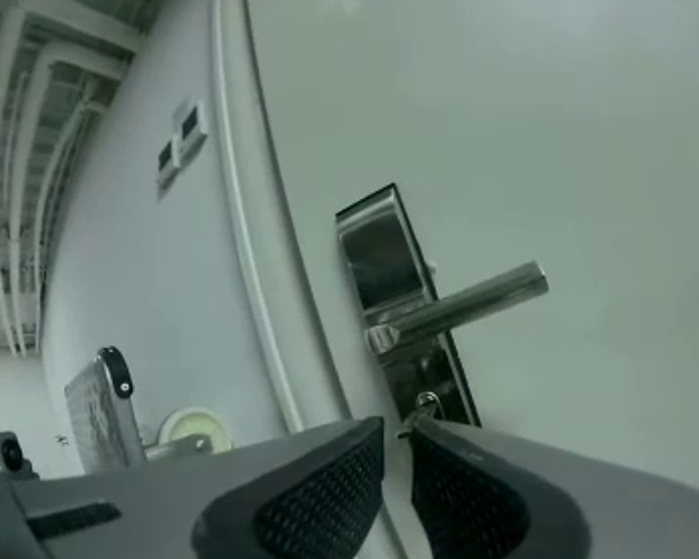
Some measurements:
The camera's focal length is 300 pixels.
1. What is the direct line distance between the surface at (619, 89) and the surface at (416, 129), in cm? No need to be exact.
Estimated: 18 cm.
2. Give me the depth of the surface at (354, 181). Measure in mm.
294 mm.
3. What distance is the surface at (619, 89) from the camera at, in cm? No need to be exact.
16 cm, roughly.
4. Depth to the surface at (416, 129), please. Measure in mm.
Its depth is about 256 mm.
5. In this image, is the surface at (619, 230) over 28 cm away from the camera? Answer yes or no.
no
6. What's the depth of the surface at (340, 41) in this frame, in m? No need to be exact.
Depth: 0.31 m.
